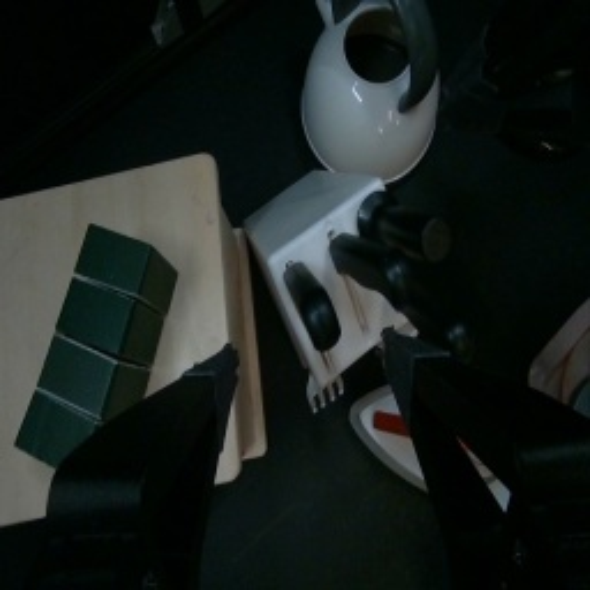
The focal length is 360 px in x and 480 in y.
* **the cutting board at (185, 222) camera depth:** 0.219 m
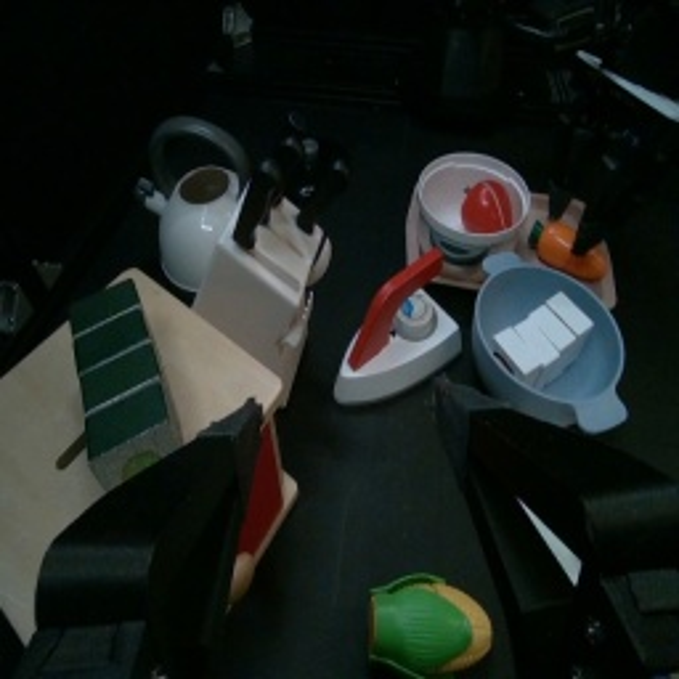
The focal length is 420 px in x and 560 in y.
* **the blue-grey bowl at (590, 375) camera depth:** 0.345 m
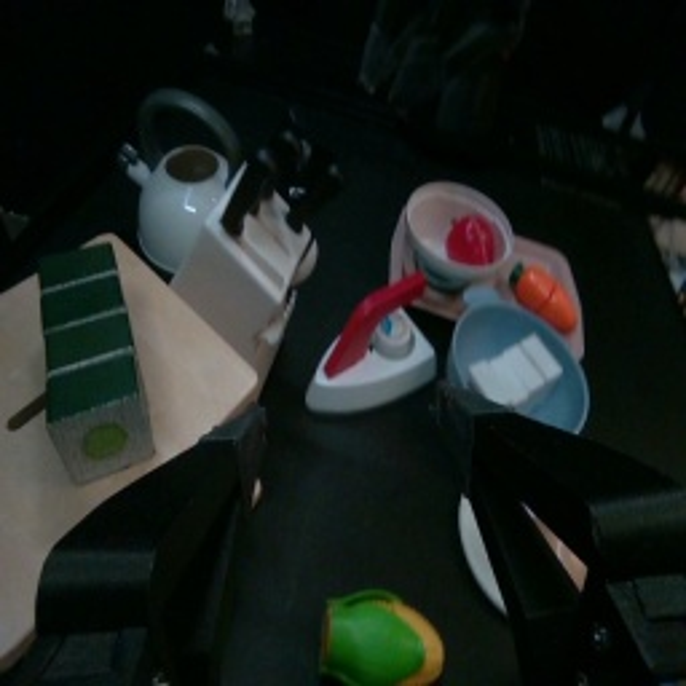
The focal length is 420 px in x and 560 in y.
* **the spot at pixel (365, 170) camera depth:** 0.587 m
